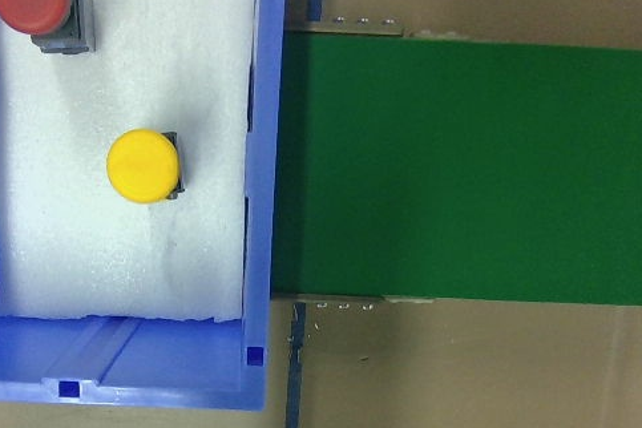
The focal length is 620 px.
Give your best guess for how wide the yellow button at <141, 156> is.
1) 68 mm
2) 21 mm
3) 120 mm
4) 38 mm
4

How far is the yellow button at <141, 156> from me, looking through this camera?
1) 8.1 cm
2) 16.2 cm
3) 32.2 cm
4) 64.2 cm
3

